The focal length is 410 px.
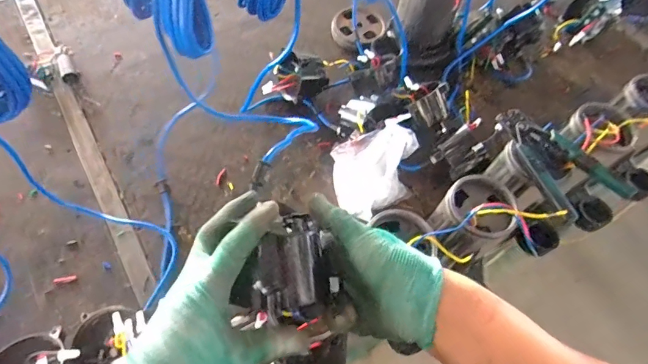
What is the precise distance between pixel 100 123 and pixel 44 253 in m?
0.256

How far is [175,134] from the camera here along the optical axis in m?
0.719

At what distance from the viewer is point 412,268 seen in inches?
13.18

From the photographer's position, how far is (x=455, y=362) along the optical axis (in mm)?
335

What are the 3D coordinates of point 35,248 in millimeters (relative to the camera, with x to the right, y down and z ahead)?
(-463, 107, 633)

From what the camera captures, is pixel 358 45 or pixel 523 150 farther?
pixel 358 45

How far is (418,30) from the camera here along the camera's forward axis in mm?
844

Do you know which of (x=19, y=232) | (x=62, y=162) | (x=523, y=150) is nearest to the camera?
(x=523, y=150)

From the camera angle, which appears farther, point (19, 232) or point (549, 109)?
point (549, 109)

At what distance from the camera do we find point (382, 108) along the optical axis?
79.4cm

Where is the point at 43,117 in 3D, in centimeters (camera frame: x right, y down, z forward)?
(-52.6, -12.1, 74.4)

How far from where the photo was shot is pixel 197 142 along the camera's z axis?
713 mm

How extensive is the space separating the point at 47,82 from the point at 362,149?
0.622 metres

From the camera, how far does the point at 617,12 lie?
916 mm

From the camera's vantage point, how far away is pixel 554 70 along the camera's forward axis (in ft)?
2.953

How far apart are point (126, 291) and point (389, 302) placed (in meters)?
0.459

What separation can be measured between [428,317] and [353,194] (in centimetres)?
38.5

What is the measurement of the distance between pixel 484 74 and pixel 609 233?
3.435 feet

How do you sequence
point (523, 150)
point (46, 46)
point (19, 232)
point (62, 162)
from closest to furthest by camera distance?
point (523, 150) → point (19, 232) → point (62, 162) → point (46, 46)

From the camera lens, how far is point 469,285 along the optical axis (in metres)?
0.342

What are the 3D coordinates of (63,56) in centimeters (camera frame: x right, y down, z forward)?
(-53.0, -25.5, 80.9)

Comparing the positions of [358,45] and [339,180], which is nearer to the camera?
[339,180]

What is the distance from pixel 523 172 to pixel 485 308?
299mm
